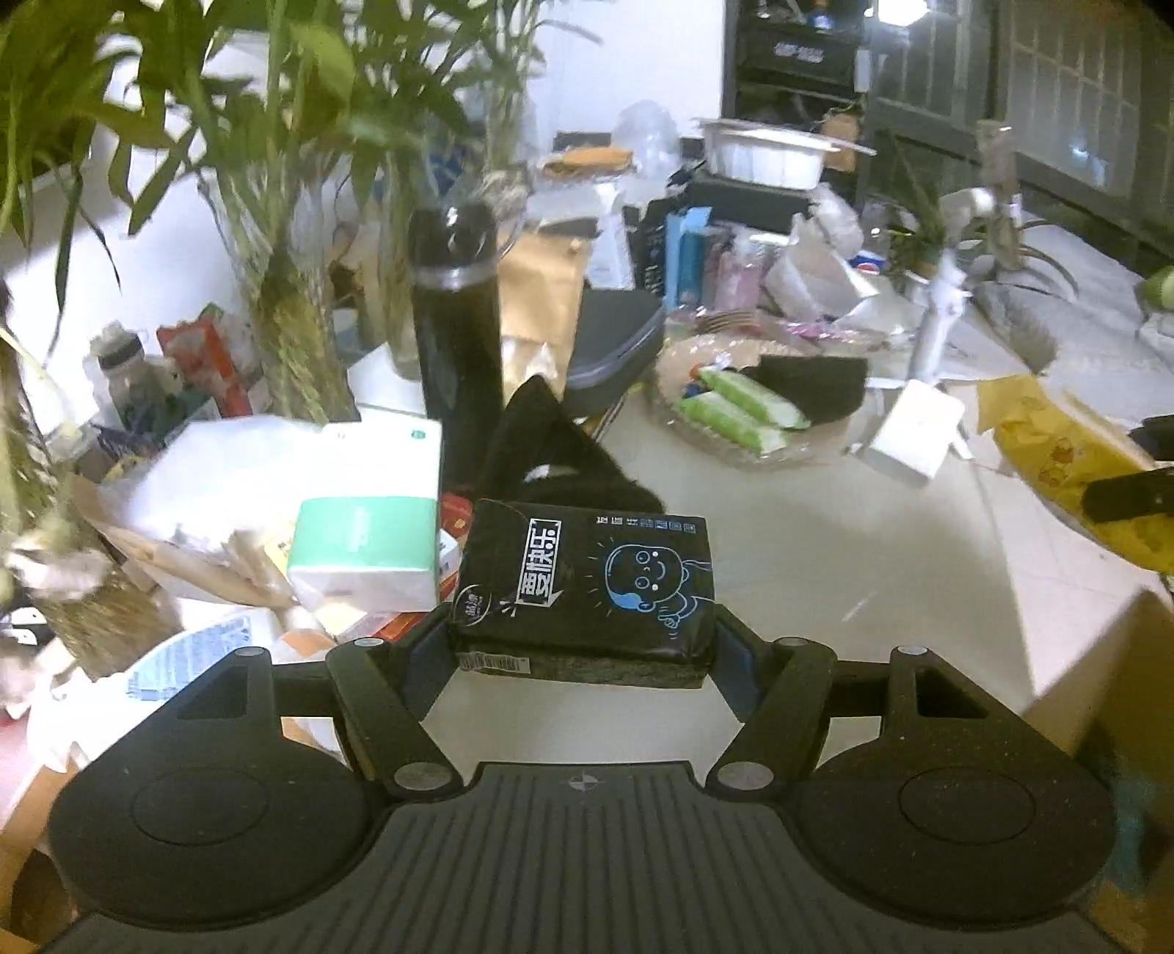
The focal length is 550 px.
- the black tissue pack real width (cm): 6.6
- depth reading for the black tissue pack (cm): 13.6
- straight-line distance the tall black flask located at x=454, y=243 to the black tissue pack located at x=569, y=594 (cm): 27.6
